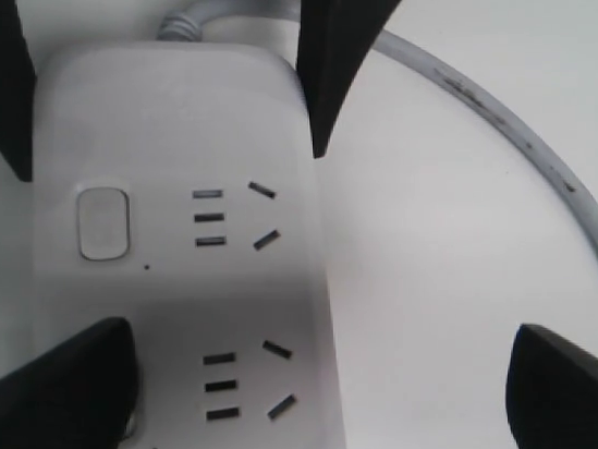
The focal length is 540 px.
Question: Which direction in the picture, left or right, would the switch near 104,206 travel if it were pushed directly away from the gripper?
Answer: left

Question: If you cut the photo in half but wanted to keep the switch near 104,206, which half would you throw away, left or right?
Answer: right

